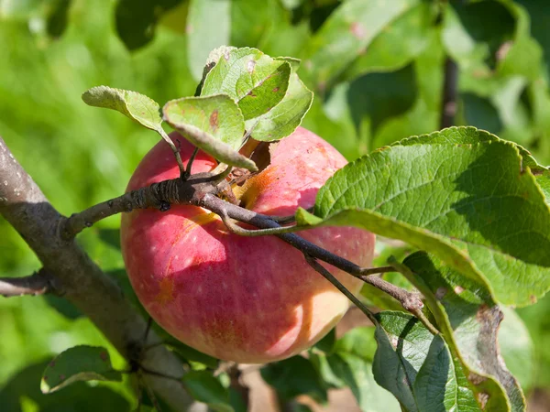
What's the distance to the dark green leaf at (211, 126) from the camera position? 27.5 cm
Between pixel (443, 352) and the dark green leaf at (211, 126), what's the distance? 9.1 cm
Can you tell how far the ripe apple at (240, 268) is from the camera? 30.8 cm
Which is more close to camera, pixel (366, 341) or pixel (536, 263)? pixel (536, 263)
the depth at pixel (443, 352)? 28.0 cm
